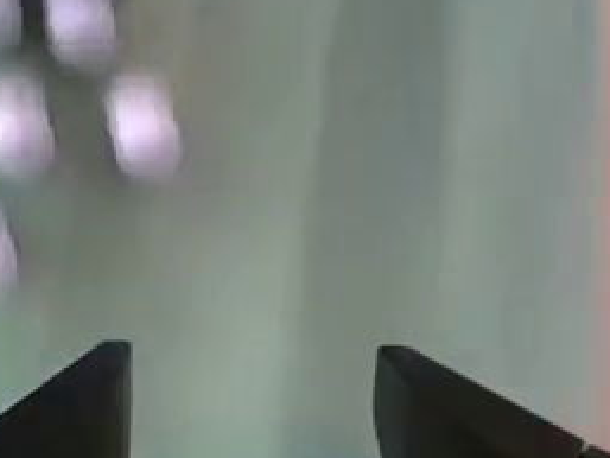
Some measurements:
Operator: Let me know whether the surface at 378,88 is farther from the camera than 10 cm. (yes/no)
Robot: yes
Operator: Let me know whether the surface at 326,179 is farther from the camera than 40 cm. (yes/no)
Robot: no
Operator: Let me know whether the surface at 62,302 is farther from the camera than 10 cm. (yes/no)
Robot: yes
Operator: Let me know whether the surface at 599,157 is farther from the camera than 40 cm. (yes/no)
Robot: no
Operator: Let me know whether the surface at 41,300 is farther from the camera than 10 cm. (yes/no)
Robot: yes
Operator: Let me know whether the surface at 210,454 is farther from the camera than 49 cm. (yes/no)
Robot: no
